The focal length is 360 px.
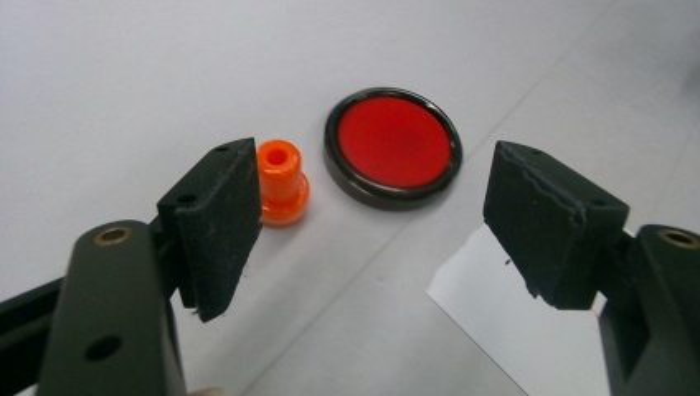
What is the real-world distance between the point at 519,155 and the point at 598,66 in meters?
0.21

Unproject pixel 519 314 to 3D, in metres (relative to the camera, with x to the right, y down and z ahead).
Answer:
(0.072, 0.049, 0.151)

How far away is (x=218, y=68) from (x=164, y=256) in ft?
0.50

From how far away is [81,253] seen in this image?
67 millimetres

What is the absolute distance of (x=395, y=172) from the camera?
0.17 metres

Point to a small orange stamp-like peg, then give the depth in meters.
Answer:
[281,179], 0.132 meters

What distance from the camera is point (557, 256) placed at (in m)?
0.08

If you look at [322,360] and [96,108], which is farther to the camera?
[96,108]

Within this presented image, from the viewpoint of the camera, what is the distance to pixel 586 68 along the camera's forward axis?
0.806ft

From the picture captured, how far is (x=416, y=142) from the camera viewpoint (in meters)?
0.17

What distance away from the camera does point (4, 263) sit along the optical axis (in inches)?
5.21

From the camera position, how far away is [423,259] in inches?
6.21

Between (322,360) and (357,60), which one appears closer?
(322,360)

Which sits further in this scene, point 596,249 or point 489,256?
point 489,256

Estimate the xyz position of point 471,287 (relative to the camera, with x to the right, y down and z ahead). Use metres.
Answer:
(0.052, 0.039, 0.154)

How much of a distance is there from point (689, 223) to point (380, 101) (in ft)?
0.58

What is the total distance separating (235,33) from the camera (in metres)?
0.21

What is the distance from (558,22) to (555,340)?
239 mm
